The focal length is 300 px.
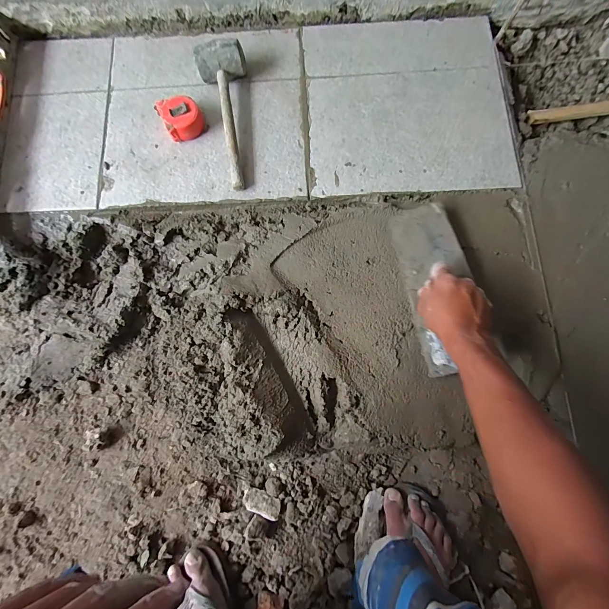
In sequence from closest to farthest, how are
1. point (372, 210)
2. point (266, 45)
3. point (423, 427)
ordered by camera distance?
point (423, 427), point (372, 210), point (266, 45)

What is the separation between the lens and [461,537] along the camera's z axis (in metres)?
0.512

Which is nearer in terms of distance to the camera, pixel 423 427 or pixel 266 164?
pixel 423 427

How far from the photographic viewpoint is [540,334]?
51.1 centimetres

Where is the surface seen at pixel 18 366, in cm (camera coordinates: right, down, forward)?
(-54.6, 11.8, 57.1)

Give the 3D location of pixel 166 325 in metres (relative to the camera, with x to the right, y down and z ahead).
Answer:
(-0.277, 0.042, 0.604)

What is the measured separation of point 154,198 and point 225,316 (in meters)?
0.280

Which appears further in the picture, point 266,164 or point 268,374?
point 266,164

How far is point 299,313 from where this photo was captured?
0.527 m

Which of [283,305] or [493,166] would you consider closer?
[283,305]

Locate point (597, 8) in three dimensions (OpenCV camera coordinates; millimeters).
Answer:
(637, -644, 651)

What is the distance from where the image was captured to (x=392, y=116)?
599 mm

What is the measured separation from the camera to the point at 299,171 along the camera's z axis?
1.906 feet

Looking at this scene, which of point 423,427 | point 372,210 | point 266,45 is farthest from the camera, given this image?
point 266,45

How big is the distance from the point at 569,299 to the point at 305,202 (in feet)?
1.656

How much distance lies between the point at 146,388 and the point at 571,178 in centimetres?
90.9

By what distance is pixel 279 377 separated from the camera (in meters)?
0.513

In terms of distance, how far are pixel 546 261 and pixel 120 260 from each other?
80.3 centimetres

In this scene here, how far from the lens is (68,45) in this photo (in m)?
0.654

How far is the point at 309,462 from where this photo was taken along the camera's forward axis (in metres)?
0.556

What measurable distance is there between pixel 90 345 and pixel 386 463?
603 millimetres

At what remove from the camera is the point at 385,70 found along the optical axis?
0.618m

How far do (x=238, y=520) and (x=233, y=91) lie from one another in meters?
0.825
